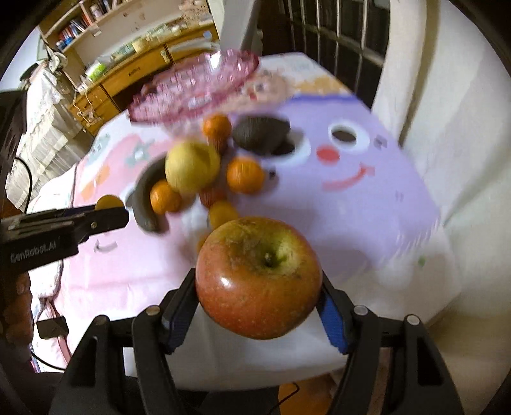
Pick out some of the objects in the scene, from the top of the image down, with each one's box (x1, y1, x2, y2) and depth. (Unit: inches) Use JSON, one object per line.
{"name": "pink glass bowl", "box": [128, 50, 259, 124], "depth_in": 14.2}
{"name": "dark green avocado", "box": [232, 116, 291, 155], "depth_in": 8.6}
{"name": "yellow pear", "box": [165, 141, 220, 194], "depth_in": 7.7}
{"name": "dark banana", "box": [130, 156, 166, 232], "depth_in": 8.9}
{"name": "orange tangerine", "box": [226, 157, 266, 194], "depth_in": 8.2}

